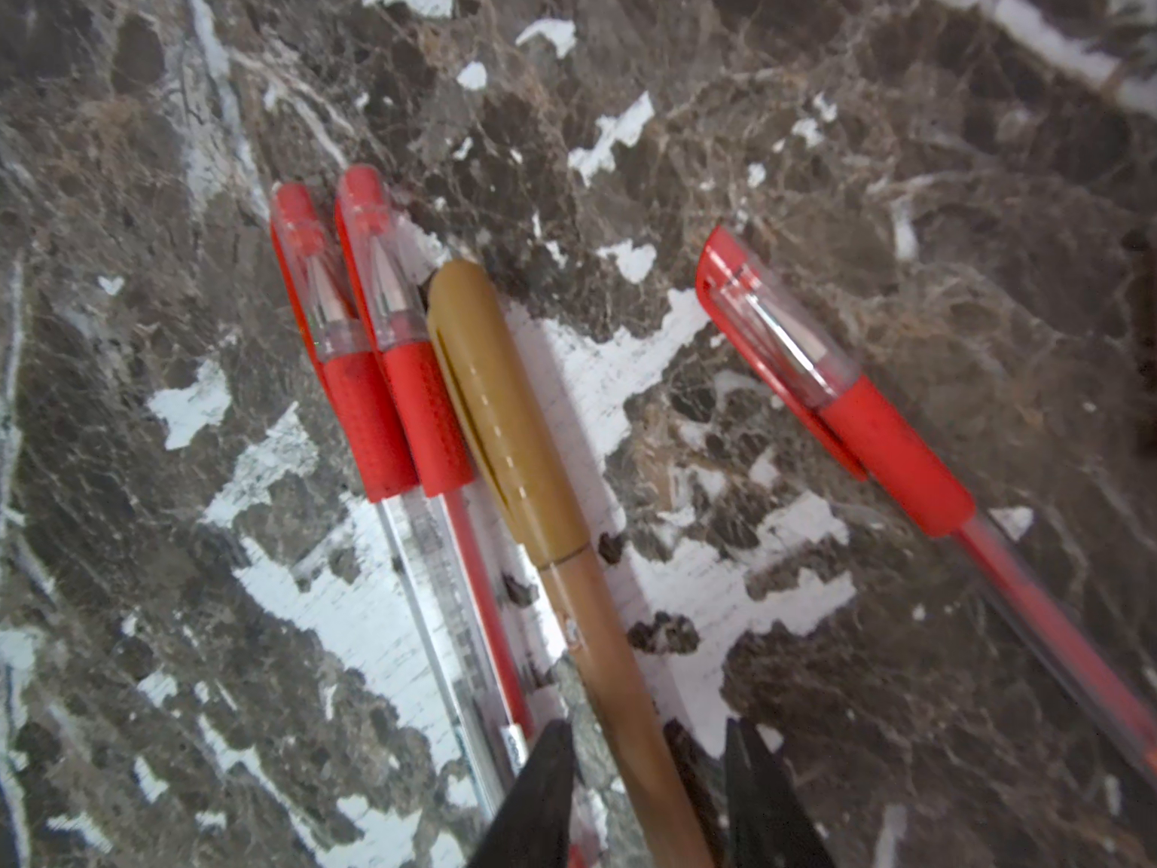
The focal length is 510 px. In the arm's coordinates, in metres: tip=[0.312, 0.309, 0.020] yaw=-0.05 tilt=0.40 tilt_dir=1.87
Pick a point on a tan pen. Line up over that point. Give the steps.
Tan pen: pixel (607, 636)
Spot straight below the gripper: (676, 669)
Gap right in the picture ≈ -0.014 m
Gap up in the picture ≈ 0.010 m
Picture right, in the arm's axes = (cos(yaw), sin(yaw)) = (cos(-0.05), sin(-0.05)) = (0.999, -0.050)
Picture up, in the arm's axes = (-sin(yaw), cos(yaw)) = (0.050, 0.999)
Move = gap right × picture right + gap up × picture up = -0.014 × (0.999, -0.050) + 0.010 × (0.050, 0.999) = (-0.013, 0.011) m
Goal = tip + move = (0.312, 0.309) + (-0.013, 0.011) = (0.299, 0.320) m
Distance to move = √((-0.013)² + 0.011²) = 0.017 m
Already lined up (within 0.02 m)? 0.017 < 0.02, so yes
